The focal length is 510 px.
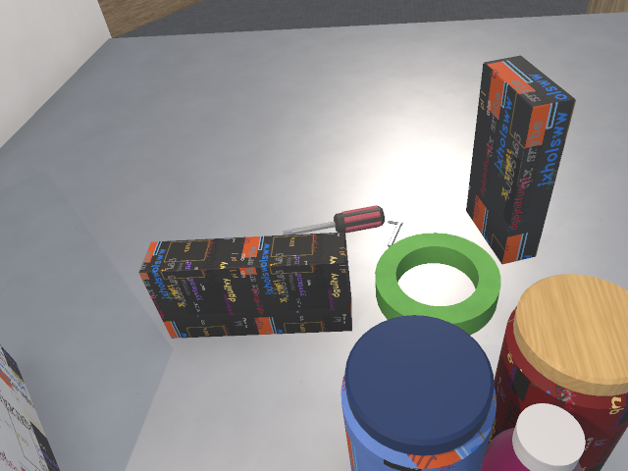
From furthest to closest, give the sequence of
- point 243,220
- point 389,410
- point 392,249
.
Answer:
point 243,220 > point 392,249 > point 389,410

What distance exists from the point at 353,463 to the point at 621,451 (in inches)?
8.16

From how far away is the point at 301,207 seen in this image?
0.61 m

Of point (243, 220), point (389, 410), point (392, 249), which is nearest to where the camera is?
point (389, 410)

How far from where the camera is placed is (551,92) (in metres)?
0.40

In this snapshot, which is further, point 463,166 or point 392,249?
point 463,166

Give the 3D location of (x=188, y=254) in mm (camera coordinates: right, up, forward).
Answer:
(-104, -16, 432)

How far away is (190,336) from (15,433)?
0.16 m

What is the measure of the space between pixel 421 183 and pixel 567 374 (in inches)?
15.23

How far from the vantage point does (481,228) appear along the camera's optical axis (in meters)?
0.54

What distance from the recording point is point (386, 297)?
1.507 ft

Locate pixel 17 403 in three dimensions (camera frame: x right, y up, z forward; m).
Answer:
(-0.223, -0.127, 0.400)

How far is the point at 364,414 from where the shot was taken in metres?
0.25

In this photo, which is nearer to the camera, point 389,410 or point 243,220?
point 389,410

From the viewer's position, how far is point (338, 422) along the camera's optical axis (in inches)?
15.88

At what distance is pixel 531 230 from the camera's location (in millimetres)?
478

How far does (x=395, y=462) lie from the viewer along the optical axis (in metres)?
0.25

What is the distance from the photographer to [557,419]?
236mm

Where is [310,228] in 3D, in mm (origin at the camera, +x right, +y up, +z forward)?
(-4, 8, 555)

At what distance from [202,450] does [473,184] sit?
1.179 ft

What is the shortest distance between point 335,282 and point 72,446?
245 millimetres

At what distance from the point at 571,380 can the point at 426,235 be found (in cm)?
27.1
